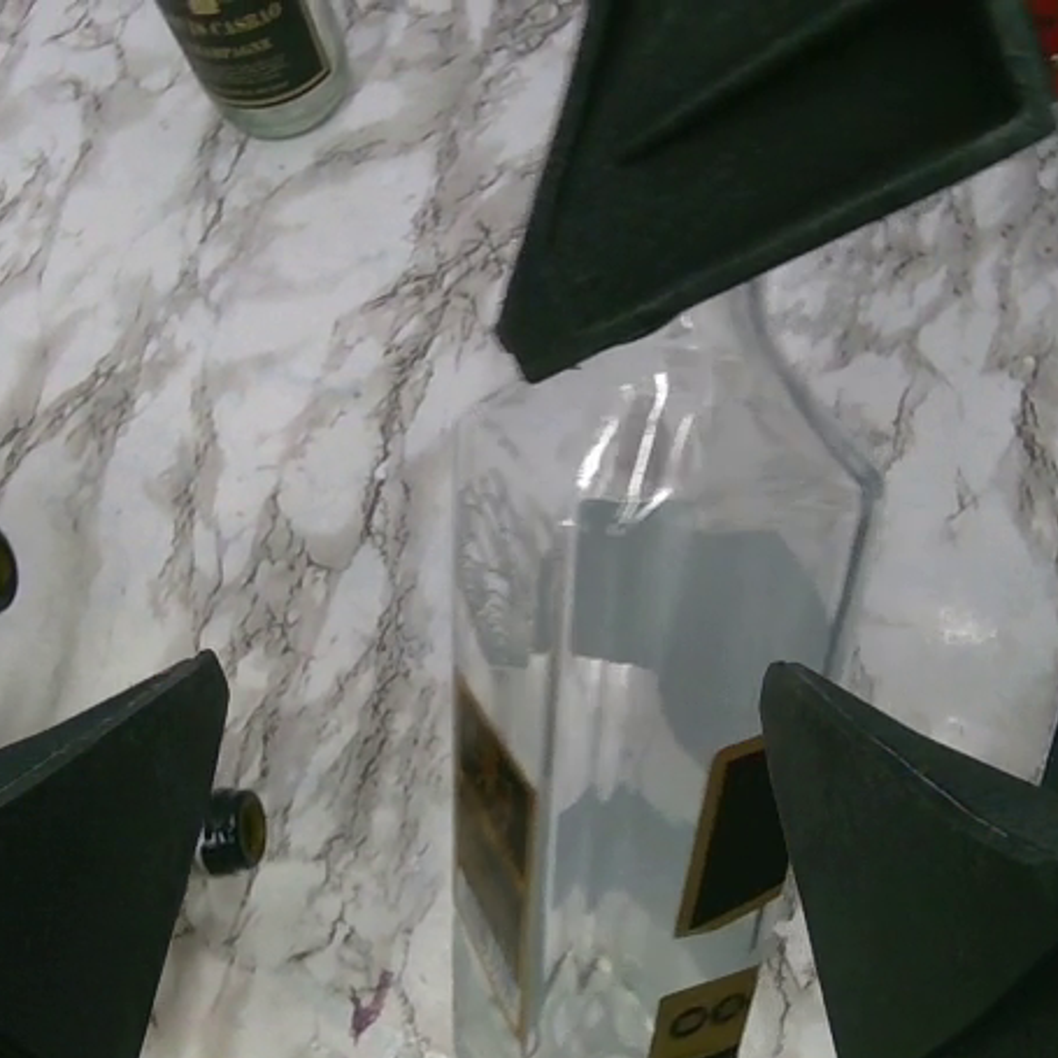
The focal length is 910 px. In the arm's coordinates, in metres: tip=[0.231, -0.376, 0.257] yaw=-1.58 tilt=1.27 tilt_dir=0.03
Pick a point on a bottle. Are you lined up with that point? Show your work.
Bottle: pixel (270, 59)
Spot straight below the gripper: (501, 701)
Error right in the image ≈ -0.146 m
Error up in the image ≈ 0.377 m
Image right, in the arm's axes = (cos(yaw), sin(yaw)) = (cos(-1.58), sin(-1.58)) = (-0.009, -1.000)
Image up, in the arm's axes = (-sin(yaw), cos(yaw)) = (1.000, -0.009)
Move = error right · image right + error up · image up = -0.146 · (-0.009, -1.000) + 0.377 · (1.000, -0.009) = (0.378, 0.143) m
Goal = tip + move = (0.231, -0.376) + (0.378, 0.143) = (0.609, -0.233) m
Distance to move = √(0.378² + 0.143²) = 0.404 m
Lined up (within 0.02 m)? 0.404 ≥ 0.02, so no
